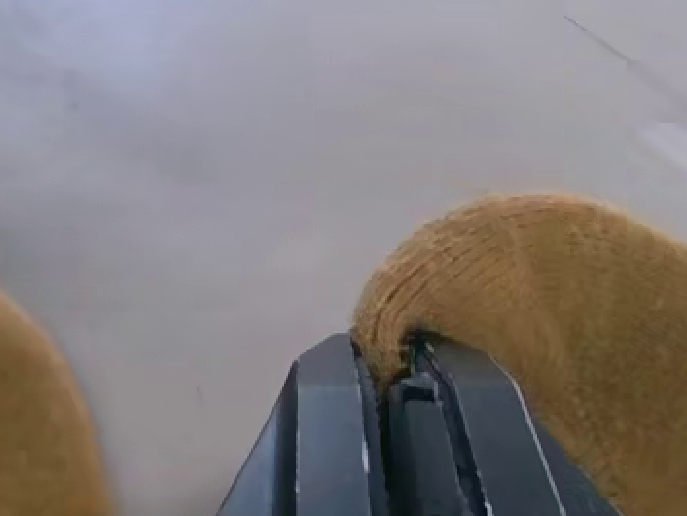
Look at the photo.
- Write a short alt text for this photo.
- A close-up from a robot's gripper camera shows soft fabric being handled over a pale surface.
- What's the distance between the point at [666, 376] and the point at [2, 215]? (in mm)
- 134 millimetres
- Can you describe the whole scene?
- A dark gripper is pinching a piece of mustard-brown, ribbed fabric on the right. More fabric of the same color shows at the left edge. The background is a plain, pale grey surface.
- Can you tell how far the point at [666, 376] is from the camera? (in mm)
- 105 millimetres
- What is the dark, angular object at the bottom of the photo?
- It is the gripper, with its jaws closed together.
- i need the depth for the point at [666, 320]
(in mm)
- 107 millimetres
